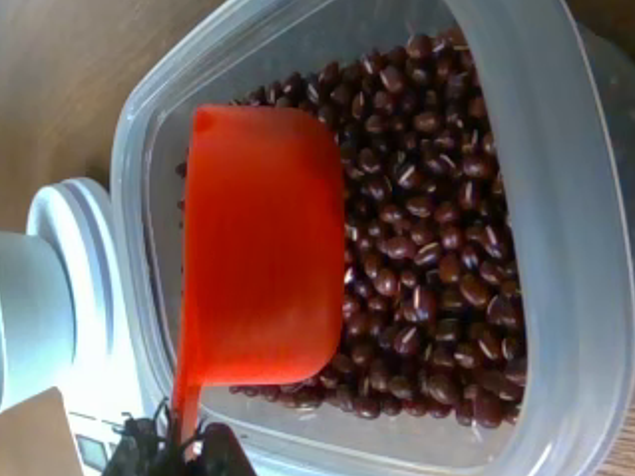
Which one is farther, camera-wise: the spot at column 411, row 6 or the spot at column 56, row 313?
the spot at column 56, row 313
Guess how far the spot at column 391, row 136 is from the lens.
0.162 m
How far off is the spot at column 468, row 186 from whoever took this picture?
0.149 m
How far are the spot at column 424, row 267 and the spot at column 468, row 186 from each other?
0.023 m
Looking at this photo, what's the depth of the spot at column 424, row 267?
0.160 m
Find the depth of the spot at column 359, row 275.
0.172 m
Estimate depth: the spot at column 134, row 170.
0.214 m
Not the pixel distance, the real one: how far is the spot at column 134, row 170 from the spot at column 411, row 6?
0.109 m
